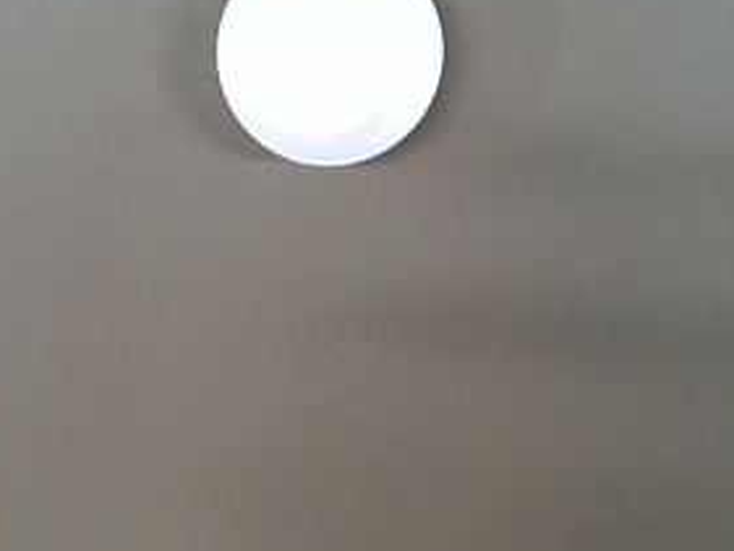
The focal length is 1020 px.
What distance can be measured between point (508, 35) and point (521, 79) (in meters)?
0.03

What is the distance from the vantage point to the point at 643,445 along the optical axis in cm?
65.2

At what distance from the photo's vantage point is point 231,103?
55.9 cm

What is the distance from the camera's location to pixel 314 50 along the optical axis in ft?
1.87

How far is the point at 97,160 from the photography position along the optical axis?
0.58m

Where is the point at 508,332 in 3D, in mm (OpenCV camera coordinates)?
(84, 35, 628)

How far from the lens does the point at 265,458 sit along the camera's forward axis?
63.8cm

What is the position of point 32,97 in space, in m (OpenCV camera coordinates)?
(-0.195, -0.103, 0.572)

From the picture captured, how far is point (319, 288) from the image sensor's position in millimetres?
614

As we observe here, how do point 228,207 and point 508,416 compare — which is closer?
point 228,207

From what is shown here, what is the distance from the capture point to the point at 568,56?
590mm

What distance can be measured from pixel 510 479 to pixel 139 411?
238 millimetres

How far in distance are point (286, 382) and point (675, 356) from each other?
0.783 feet

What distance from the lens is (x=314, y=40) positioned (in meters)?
0.57

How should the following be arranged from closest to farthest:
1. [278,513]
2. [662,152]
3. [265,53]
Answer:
[265,53]
[662,152]
[278,513]

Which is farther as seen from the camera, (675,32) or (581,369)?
(581,369)

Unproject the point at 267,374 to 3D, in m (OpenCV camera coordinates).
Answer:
(-0.062, 0.061, 0.625)

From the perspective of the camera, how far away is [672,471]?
0.66 m

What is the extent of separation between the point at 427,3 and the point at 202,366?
0.830 ft

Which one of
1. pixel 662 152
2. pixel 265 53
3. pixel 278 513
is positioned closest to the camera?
pixel 265 53

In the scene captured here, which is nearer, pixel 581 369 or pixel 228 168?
pixel 228 168

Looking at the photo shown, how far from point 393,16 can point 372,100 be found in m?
0.05

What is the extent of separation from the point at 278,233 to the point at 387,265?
68 mm
